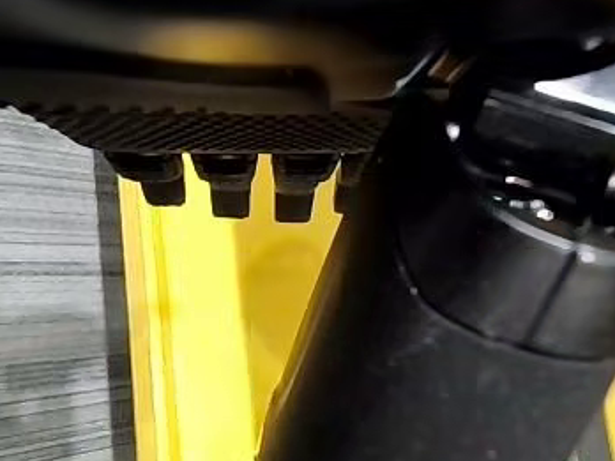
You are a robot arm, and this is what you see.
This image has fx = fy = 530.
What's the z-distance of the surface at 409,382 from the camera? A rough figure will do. 6 centimeters
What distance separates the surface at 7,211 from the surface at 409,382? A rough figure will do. 60 centimeters
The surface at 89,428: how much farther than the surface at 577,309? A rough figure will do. 51 centimeters
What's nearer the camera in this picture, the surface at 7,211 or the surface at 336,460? The surface at 336,460
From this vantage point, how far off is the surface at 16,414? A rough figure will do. 52 centimeters
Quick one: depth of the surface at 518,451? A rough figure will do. 6 centimeters
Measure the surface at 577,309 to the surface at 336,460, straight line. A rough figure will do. 3 centimeters
